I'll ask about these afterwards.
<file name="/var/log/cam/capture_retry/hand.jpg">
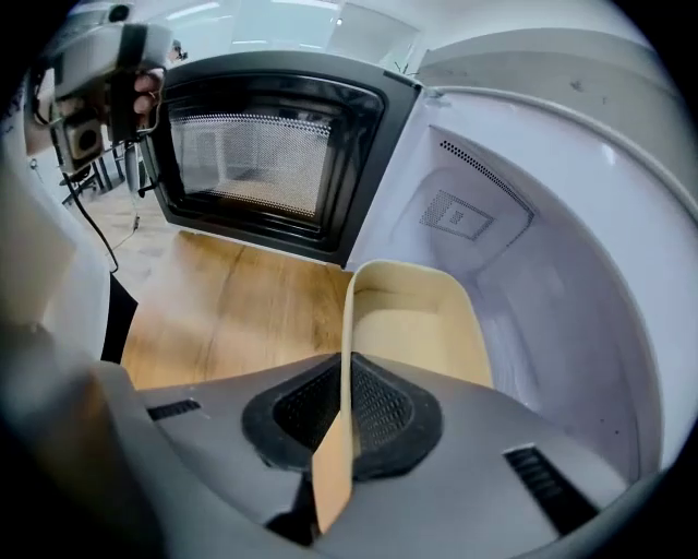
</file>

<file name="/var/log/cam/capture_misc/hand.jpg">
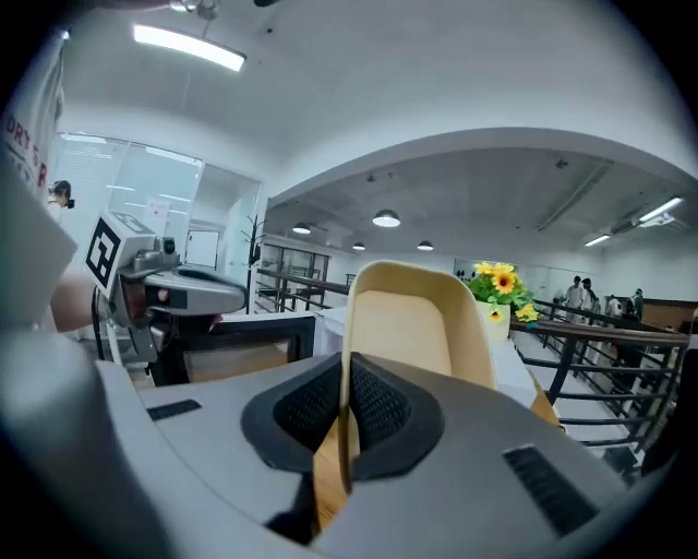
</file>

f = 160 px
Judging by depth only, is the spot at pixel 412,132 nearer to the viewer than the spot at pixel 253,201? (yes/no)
Yes.

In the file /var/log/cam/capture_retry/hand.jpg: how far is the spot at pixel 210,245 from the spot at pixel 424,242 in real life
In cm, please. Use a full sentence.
The distance of the spot at pixel 424,242 from the spot at pixel 210,245 is about 33.9 cm.

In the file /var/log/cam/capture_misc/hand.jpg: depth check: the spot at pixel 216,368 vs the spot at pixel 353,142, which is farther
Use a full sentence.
In terms of distance to the camera, between the spot at pixel 216,368 and the spot at pixel 353,142 the larger belongs to the spot at pixel 353,142.

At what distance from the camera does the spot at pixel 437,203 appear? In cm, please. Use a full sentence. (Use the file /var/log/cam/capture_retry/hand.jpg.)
The distance from the camera to the spot at pixel 437,203 comes out to 16.4 cm.

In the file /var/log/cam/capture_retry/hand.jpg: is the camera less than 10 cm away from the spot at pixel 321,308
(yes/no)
No.

